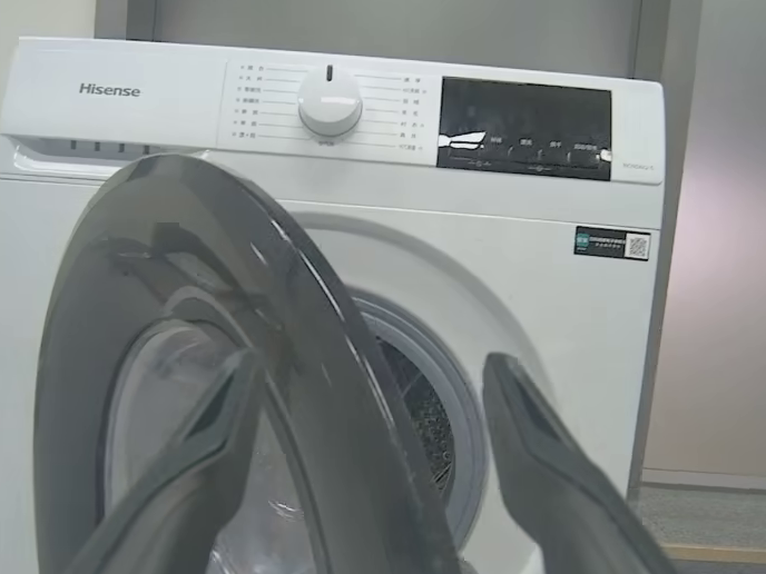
Question: For a 90 mm opening, is the white knob narrow enough?
Answer: yep

Question: Estimate, in the real 3D scene, the distance from the white knob at (331, 101) to the washing machine at (375, 218). Measure in mm.
Answer: 106 mm

Question: How much distance separates the camera from the white knob? Measure in mm.
Answer: 467 mm

